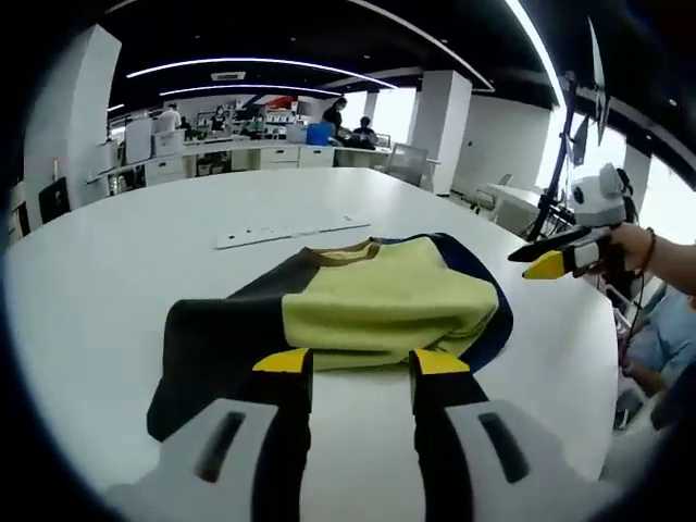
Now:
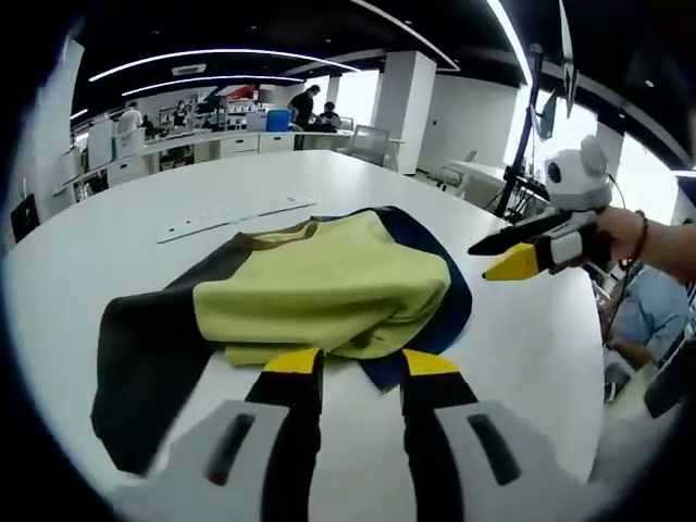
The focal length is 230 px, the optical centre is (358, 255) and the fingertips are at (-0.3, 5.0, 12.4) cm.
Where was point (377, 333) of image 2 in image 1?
[441, 346]
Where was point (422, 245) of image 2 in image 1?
[472, 271]
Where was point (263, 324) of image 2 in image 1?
[340, 334]
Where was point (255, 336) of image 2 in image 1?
[333, 344]
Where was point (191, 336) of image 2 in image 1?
[271, 342]
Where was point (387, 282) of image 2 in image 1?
[448, 302]
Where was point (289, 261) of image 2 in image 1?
[357, 278]
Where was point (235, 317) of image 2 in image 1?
[314, 326]
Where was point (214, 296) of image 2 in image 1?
[297, 306]
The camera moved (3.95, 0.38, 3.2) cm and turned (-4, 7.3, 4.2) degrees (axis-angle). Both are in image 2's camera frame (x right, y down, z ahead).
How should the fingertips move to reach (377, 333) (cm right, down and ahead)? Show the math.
In image 1: (441, 346)
Lens distortion: too large to triangulate
Estimated depth ≈ 16.9 cm
Right of the camera ≈ 1.5 cm
Down from the camera ≈ 6.0 cm
Offset = (right, down, depth) − fingertips = (1.5, 6.0, 16.9) − (-0.3, 5.0, 12.4) = (1.8, 1.0, 4.5) cm
Between the fingers? no
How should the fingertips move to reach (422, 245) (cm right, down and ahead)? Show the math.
In image 1: (472, 271)
Lens distortion: too large to triangulate
Estimated depth ≈ 27.2 cm
Right of the camera ≈ 7.8 cm
Down from the camera ≈ -1.3 cm
Offset = (right, down, depth) − fingertips = (7.8, -1.3, 27.2) − (-0.3, 5.0, 12.4) = (8.1, -6.3, 14.8) cm
Between the fingers? no
